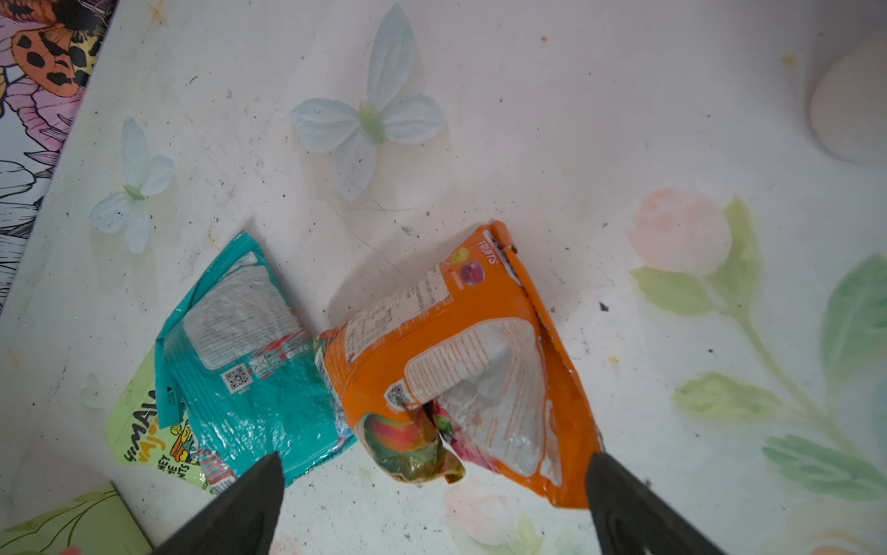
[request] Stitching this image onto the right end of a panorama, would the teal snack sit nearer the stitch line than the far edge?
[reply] Yes.
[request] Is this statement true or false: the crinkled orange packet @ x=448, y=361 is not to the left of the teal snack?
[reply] True.
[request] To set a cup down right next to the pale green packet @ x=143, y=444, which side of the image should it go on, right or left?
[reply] Left.
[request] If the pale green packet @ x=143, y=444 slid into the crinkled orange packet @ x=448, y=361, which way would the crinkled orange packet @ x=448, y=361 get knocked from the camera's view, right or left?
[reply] Right.
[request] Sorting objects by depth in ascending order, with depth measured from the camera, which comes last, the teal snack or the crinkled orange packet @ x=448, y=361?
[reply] The teal snack.
